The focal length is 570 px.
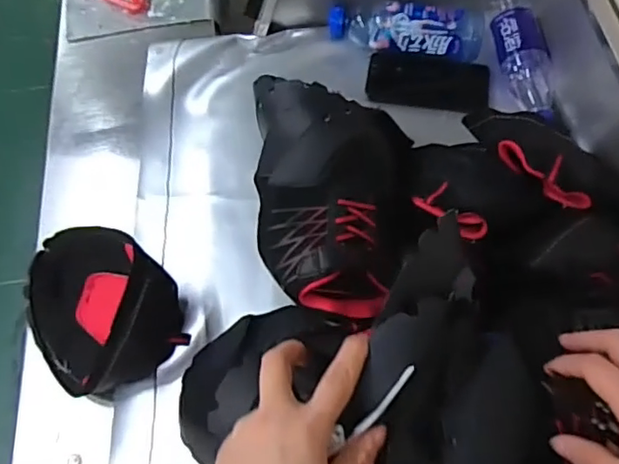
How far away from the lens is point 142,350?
0.60m

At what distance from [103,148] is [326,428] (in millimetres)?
579

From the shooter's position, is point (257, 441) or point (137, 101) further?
point (137, 101)

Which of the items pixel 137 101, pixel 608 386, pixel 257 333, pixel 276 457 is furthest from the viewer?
pixel 137 101

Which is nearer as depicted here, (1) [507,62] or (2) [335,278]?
(2) [335,278]

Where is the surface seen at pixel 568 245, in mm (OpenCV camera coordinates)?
(235, 11, 512)

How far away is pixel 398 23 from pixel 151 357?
0.51 m

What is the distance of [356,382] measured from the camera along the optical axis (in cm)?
35.3

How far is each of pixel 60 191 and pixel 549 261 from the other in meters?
0.60

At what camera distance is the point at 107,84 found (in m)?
0.82

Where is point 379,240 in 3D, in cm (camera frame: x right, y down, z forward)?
(6.8, 0.7, 55.3)

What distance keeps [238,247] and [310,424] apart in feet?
1.26

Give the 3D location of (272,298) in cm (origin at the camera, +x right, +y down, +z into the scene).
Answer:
(-4.2, 7.3, 66.8)

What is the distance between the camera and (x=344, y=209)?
1.766 ft

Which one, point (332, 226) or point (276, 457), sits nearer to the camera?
point (276, 457)

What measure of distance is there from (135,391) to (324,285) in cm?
25.4

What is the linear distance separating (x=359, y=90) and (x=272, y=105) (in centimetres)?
27.1

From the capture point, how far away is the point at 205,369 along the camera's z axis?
63.3cm

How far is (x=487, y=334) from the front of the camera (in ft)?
1.34

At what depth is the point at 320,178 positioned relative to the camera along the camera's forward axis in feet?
1.73

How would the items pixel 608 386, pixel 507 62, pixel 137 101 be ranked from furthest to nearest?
pixel 137 101 > pixel 507 62 > pixel 608 386

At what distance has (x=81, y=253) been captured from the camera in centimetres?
68.6

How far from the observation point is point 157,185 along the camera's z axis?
752mm
